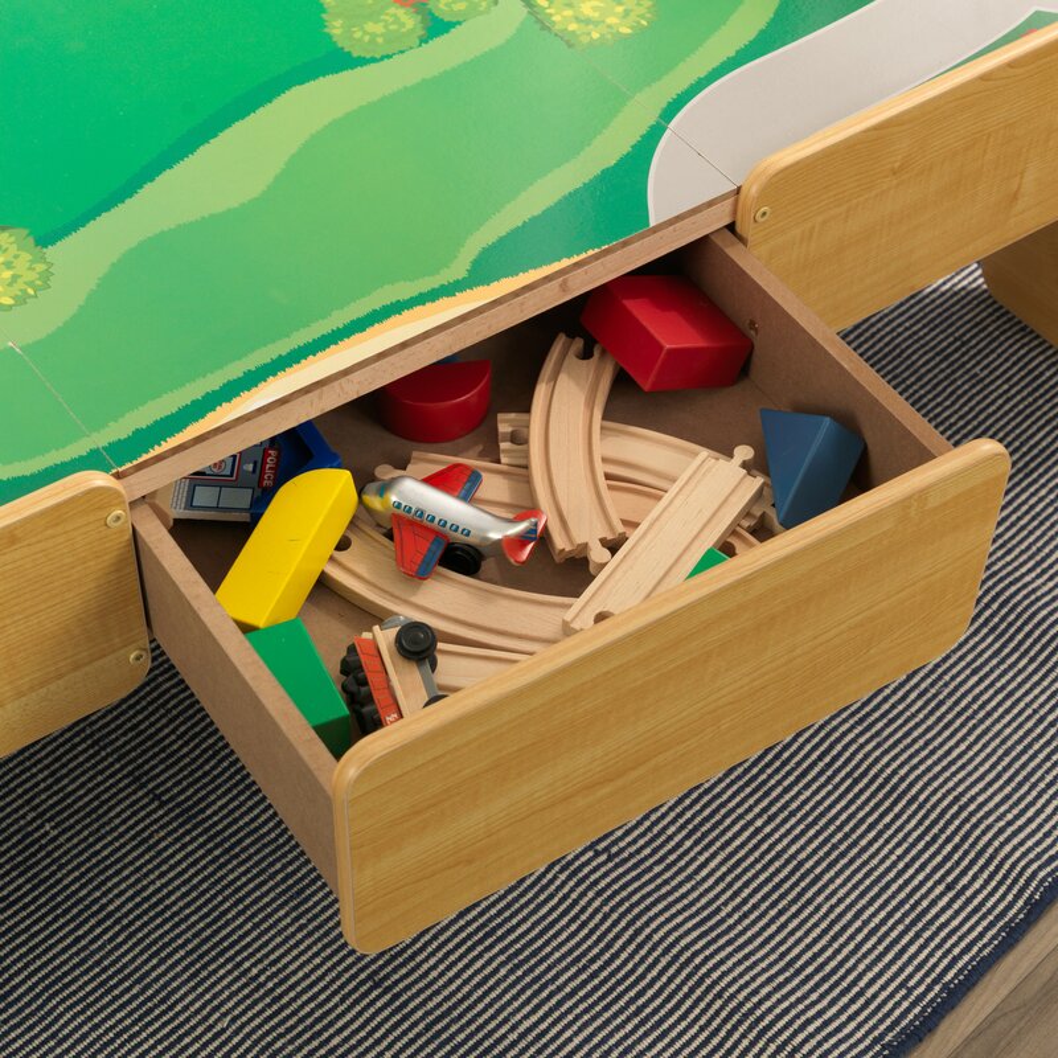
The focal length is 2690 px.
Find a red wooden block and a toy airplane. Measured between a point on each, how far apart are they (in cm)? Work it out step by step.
Red wooden block: at (665, 332), depth: about 162.1 cm
Toy airplane: at (447, 523), depth: about 154.5 cm
Difference in the image plane: about 17.3 cm
Depth difference = 162.1 - 154.5 = 7.6 cm
Distance = sqrt(difference in the image plane^2 + depth difference^2) = sqrt(17.3^2 + 7.6^2) = 18.9 cm
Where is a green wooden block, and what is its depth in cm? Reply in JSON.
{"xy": [304, 680], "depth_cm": 145.0}
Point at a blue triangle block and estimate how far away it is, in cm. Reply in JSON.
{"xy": [807, 462], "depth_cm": 154.9}
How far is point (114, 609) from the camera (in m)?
1.50
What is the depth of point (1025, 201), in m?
1.75
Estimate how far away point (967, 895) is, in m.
1.75
